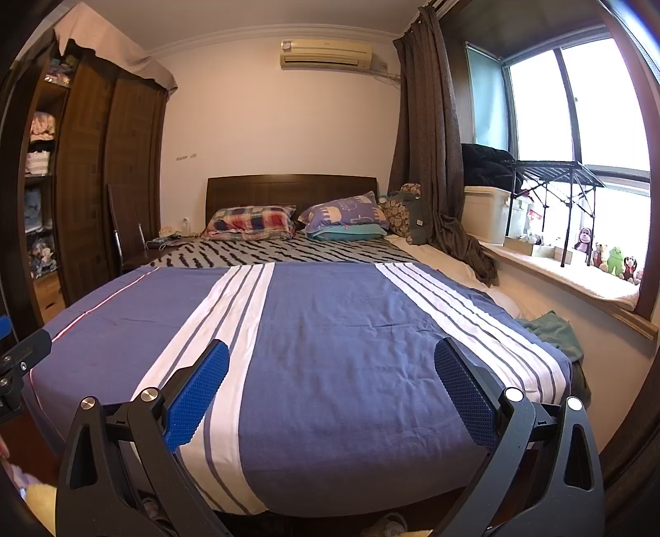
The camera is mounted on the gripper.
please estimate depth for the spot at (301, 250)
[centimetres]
143.0 cm
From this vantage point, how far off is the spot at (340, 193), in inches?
80.8 in
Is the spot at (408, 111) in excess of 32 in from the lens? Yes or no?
yes
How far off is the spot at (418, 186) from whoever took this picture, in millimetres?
1775 mm
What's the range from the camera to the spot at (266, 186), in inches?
78.2 in
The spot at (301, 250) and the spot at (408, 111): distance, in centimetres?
153.7 cm
